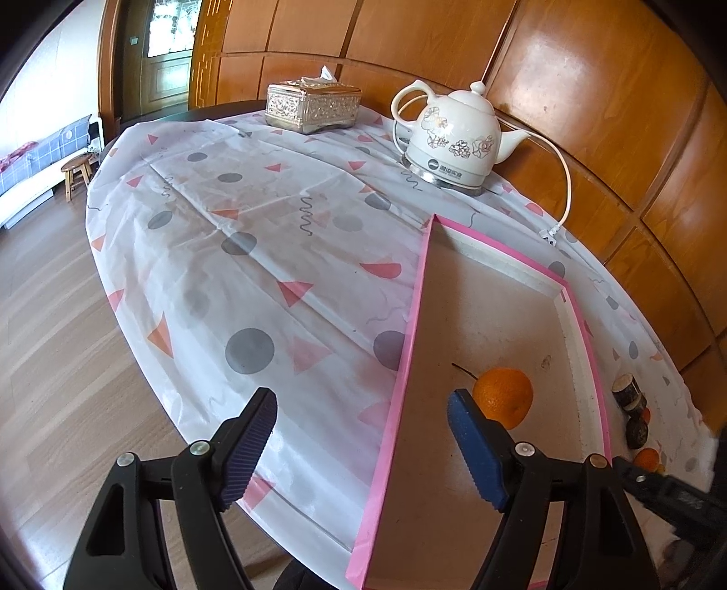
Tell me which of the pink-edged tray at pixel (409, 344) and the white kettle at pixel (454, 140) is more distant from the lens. the white kettle
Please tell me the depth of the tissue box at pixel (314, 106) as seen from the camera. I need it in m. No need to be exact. 0.40 m
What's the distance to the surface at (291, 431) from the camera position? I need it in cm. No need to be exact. 14 cm
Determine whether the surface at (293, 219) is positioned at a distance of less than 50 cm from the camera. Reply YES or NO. YES
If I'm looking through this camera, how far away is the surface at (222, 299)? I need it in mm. 176 mm
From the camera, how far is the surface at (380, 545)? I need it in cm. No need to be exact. 11 cm
